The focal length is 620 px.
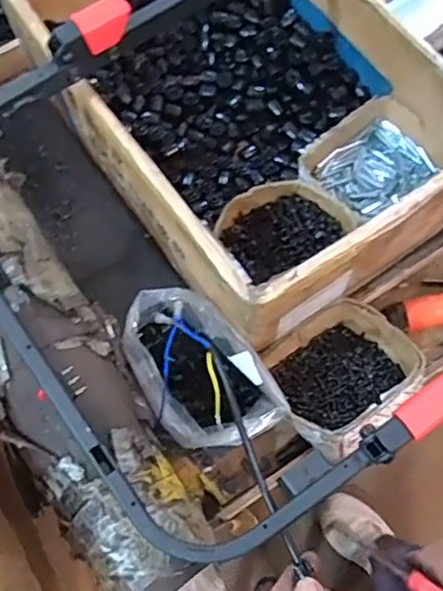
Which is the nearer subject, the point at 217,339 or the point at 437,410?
the point at 437,410

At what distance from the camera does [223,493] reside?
2.334 ft

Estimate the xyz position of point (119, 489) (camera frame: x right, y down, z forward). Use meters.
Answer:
(-0.081, 0.155, 0.484)

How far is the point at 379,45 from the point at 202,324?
0.391m

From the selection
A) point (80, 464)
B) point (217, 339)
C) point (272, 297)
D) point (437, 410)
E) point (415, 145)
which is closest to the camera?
point (437, 410)

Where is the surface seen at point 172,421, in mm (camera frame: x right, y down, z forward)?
(-51, 132, 639)

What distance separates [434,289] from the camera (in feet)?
2.667

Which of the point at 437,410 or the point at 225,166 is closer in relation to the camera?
the point at 437,410

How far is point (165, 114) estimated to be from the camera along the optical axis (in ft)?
2.722

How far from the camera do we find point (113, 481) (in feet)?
1.596

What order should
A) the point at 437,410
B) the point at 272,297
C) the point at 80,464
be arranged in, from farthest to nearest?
the point at 272,297, the point at 80,464, the point at 437,410

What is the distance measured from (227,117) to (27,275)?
1.268 feet

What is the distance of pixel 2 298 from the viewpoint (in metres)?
0.551

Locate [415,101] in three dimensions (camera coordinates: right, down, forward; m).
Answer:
(0.229, -0.227, 0.757)

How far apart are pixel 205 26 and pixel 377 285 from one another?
41.9 cm

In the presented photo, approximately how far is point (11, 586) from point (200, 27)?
2.378 feet

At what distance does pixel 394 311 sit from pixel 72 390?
16.48 inches

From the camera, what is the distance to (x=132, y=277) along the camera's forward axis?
0.860m

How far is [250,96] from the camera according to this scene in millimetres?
839

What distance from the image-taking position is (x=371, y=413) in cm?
64.4

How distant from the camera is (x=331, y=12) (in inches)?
31.77

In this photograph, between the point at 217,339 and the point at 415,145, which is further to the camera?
the point at 415,145

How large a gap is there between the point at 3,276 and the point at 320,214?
36.9 cm
